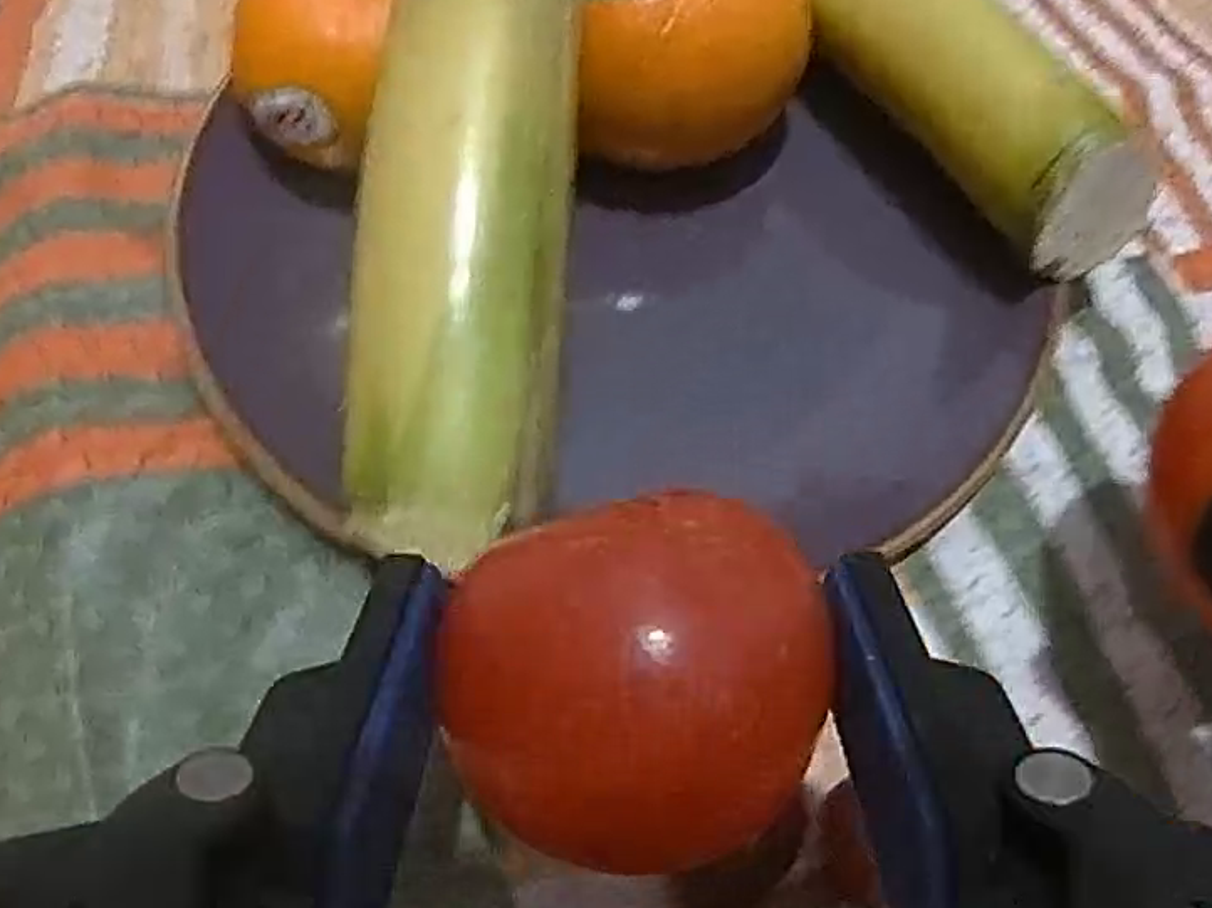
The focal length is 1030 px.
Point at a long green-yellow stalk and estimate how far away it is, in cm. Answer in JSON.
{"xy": [459, 229], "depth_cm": 16.0}
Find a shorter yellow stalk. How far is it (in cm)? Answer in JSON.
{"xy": [949, 93], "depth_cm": 20.6}
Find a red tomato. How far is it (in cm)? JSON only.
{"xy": [637, 678], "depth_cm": 9.6}
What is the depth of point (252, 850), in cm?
7.1
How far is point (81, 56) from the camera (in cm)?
24.2
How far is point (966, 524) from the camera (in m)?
0.188
